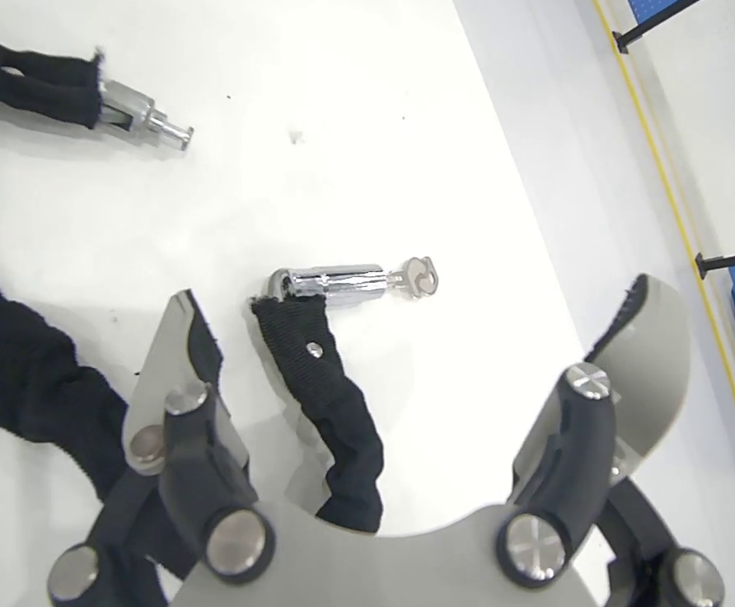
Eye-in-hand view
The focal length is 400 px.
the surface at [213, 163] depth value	17.6 centimeters.
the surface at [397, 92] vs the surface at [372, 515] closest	The surface at [372, 515].
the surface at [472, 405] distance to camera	24.0 centimeters.
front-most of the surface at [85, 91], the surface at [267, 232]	The surface at [85, 91].
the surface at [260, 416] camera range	17.3 centimeters.
